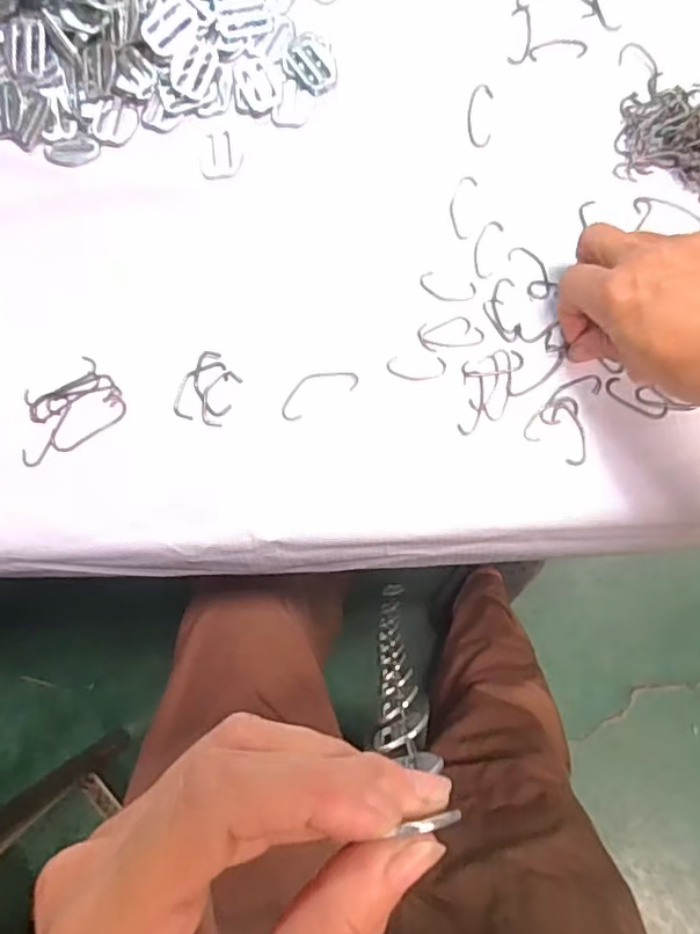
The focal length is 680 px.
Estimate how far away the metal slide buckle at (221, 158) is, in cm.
39.6
